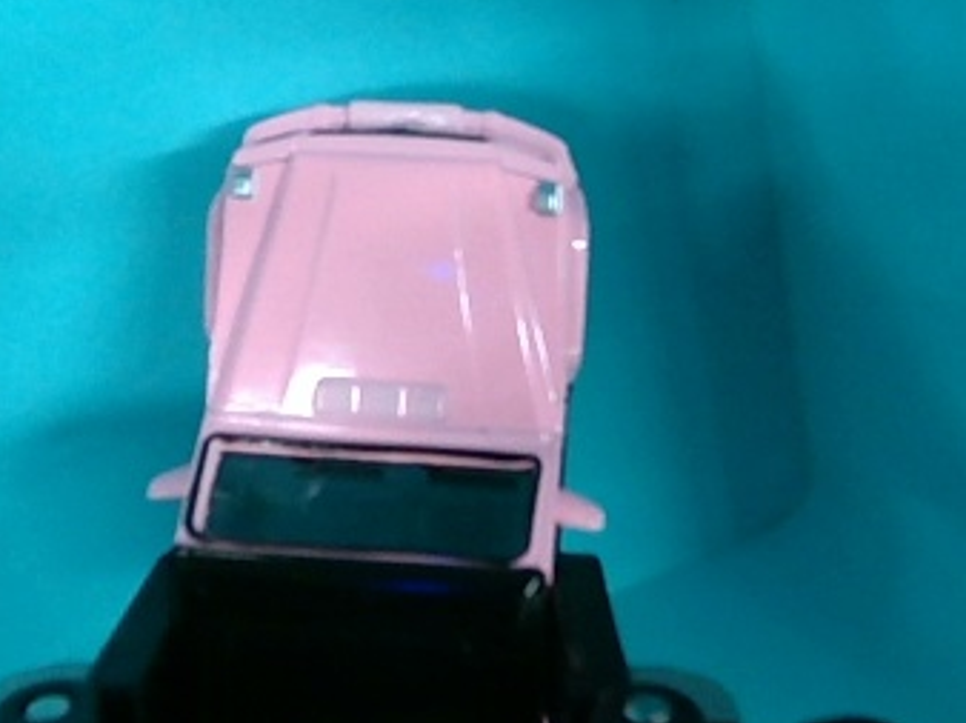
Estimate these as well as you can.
- For a two-finger grasp, how wide is the pink jeep toy at 395,244? Answer in centimeters.
- 4.9 cm
